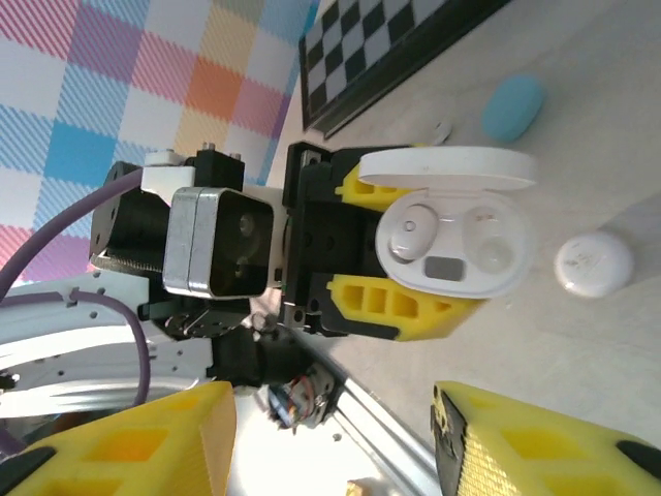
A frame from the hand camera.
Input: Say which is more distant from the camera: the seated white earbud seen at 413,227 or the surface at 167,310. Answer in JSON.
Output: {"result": "surface at 167,310"}
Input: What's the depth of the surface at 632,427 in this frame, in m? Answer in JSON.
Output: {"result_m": 0.279}
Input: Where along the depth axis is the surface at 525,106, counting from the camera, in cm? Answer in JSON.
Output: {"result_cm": 35.6}
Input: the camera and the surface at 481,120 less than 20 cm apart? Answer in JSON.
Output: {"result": false}
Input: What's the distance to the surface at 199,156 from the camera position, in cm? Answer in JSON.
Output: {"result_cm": 16.2}
